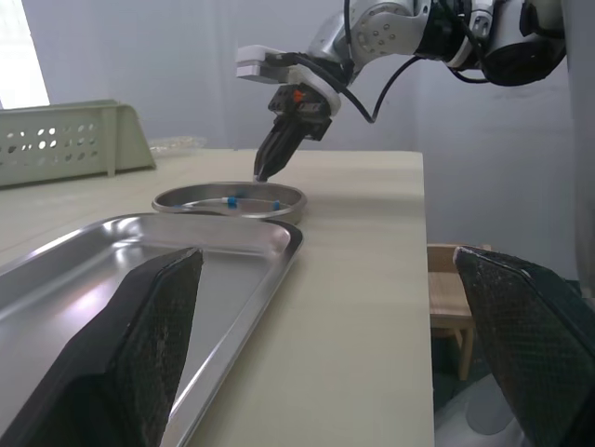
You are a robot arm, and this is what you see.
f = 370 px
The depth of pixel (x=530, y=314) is 3 inches.
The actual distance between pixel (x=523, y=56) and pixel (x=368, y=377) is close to 13 inches.
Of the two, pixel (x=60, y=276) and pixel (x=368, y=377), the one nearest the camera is pixel (x=368, y=377).
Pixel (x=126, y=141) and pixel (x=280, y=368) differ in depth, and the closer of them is pixel (x=280, y=368).
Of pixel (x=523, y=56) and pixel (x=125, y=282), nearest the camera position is pixel (x=125, y=282).
